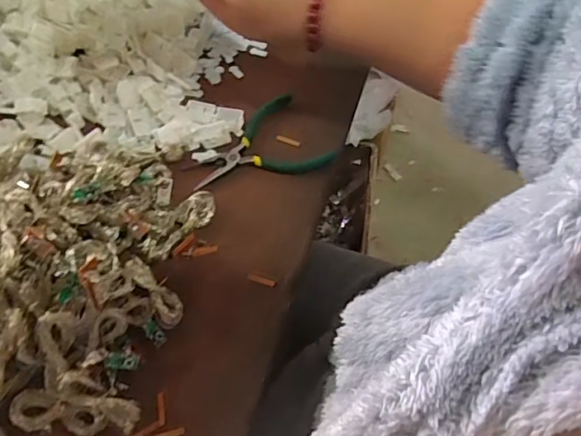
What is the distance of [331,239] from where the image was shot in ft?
3.490

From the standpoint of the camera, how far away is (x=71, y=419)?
0.332 metres

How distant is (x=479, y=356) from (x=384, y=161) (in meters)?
1.188

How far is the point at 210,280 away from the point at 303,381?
0.119m

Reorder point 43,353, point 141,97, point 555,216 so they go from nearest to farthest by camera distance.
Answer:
point 555,216 → point 43,353 → point 141,97

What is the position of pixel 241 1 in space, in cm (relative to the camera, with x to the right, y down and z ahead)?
(-3.6, -15.7, 36.7)

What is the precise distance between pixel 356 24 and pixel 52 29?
0.297 metres

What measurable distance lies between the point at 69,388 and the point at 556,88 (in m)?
0.352

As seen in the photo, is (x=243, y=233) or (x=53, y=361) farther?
(x=243, y=233)

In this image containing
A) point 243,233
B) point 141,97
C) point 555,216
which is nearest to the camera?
point 555,216

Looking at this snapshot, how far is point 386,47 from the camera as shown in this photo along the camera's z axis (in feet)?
1.261

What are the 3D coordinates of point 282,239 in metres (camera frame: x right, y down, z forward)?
(-0.006, 0.018, 0.410)

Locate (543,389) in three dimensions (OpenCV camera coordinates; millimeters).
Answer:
(90, 61, 181)

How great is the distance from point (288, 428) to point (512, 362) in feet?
0.854

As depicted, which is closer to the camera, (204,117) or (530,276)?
(530,276)

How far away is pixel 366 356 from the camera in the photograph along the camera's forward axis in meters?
0.284

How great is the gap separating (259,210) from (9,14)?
0.326 m

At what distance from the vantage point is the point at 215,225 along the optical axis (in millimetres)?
414

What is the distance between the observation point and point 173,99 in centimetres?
48.3

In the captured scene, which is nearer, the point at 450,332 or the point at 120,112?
the point at 450,332

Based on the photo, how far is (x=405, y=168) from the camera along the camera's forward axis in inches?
52.78

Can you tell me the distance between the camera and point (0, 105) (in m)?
0.463

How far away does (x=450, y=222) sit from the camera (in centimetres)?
128.4
